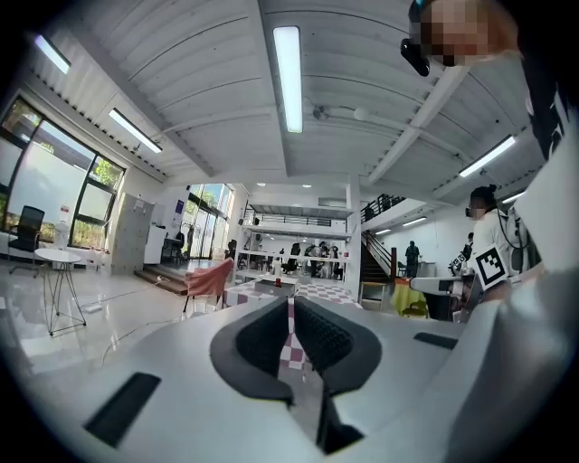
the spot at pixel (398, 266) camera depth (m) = 4.69
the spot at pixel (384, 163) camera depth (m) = 2.11
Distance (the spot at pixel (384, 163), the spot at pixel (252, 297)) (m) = 2.94
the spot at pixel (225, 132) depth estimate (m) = 1.91
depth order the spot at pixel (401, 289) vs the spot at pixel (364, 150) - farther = spot at pixel (364, 150)
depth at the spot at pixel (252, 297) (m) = 0.71
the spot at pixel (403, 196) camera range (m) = 2.73
